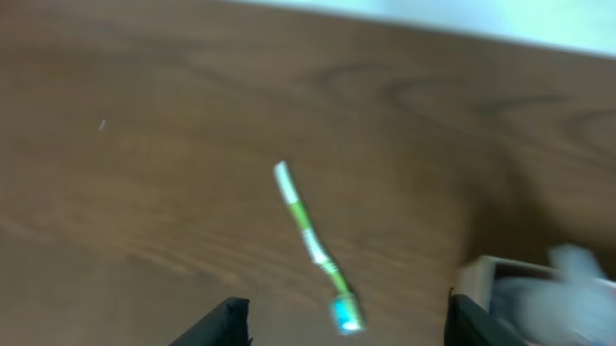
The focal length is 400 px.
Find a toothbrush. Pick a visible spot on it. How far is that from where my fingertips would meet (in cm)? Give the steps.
Where the fingertips would meet: at (334, 318), depth ≈ 9.5 cm
Toothbrush: at (344, 307), depth ≈ 38.5 cm
Ahead = object depth - fingertip depth = 38.5 - 9.5 = 29.0 cm
Right of the fingertips ≈ 0.6 cm
Down from the fingertips ≈ 9.2 cm
Straight-line distance = sqrt(ahead^2 + right^2 + down^2) = sqrt(29.0^2 + 0.6^2 + 9.2^2) = 30.4 cm
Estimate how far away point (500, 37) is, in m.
0.480
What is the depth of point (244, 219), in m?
0.425
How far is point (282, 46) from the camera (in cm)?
49.6
